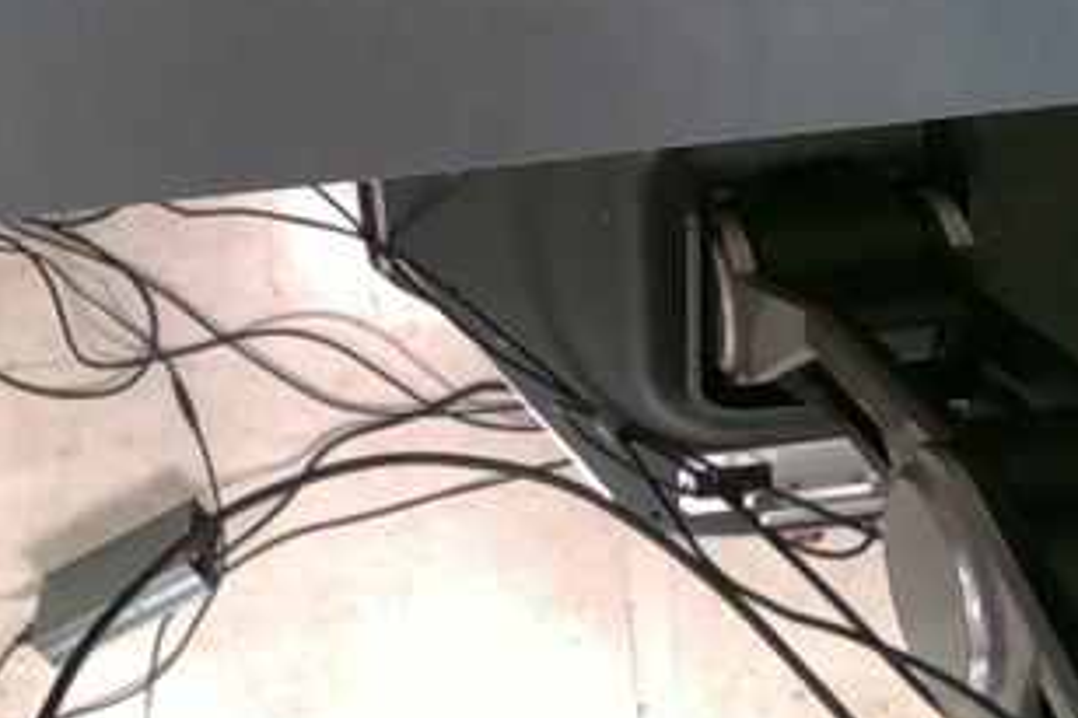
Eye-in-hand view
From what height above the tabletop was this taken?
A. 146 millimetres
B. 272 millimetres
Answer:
B
